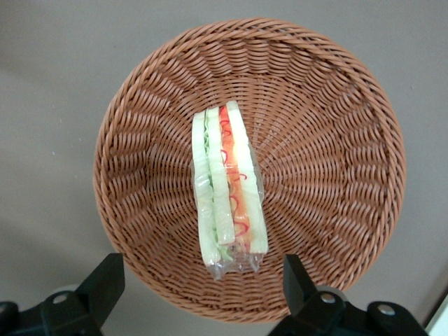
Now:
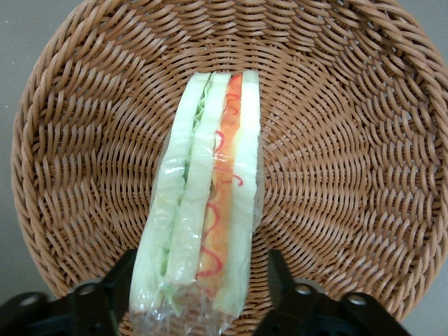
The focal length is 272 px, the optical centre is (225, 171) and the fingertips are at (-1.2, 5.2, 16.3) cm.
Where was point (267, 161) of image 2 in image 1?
[263, 156]
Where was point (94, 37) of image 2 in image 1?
[139, 94]
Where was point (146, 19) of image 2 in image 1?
[168, 76]
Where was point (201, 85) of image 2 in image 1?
[202, 122]
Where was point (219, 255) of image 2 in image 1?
[244, 222]
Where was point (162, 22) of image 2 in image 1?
[177, 75]
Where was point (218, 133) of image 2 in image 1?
[222, 151]
